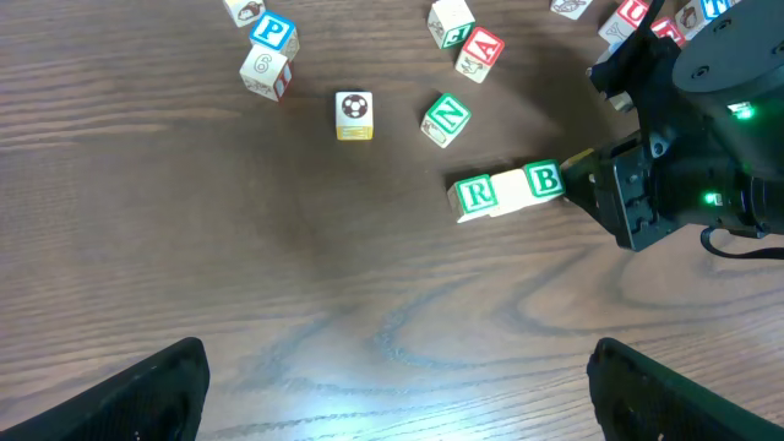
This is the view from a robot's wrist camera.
the ball block at (265,71) along-axis offset from the fingertips: 0.27 m.
the blue-faced cube at (273,34) ahead of fingertips along the gripper's pointing direction: 0.29 m.
sideways alignment to the blue-faced cube at (273,34): 0.10 m left.
